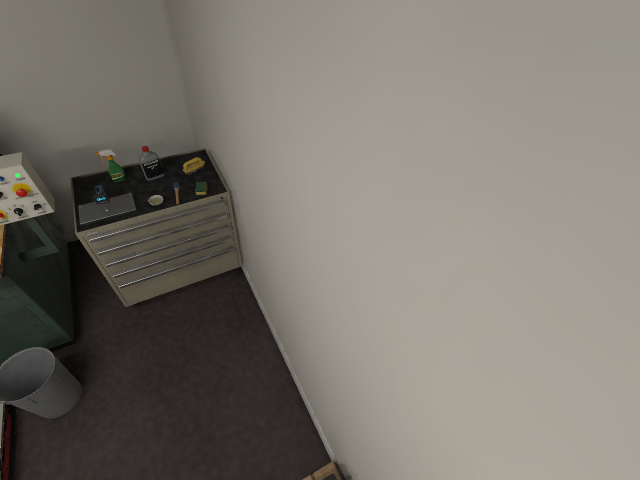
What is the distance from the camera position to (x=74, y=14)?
6.800 ft

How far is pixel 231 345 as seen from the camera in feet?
8.191

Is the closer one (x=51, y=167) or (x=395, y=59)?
(x=395, y=59)

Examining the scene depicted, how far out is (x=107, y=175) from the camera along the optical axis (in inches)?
90.90

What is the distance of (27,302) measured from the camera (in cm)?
199.4

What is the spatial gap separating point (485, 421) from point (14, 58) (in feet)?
9.622

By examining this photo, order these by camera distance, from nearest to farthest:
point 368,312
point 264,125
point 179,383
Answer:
1. point 368,312
2. point 264,125
3. point 179,383

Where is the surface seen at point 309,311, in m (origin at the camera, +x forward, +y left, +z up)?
(1.478, 0.045, -0.303)

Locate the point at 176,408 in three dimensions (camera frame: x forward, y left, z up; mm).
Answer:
(2199, 905, -1063)

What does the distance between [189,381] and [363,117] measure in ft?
7.331

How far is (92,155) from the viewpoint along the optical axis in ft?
8.736

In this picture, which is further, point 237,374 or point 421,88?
point 237,374

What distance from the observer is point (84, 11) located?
2084 millimetres

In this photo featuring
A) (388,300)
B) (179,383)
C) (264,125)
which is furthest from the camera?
(179,383)

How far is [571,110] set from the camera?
343mm

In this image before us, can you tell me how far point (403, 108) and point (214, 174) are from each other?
2.021 meters

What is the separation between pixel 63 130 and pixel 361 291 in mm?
2615

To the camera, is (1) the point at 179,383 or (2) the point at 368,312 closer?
(2) the point at 368,312

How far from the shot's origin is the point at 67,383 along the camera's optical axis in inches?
81.60

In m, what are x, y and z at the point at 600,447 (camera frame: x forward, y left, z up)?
(0.434, -0.349, -0.258)

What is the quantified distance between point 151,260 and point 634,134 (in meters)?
2.473

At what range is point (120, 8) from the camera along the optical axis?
2153mm

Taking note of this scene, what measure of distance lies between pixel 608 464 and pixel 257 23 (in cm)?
117.9
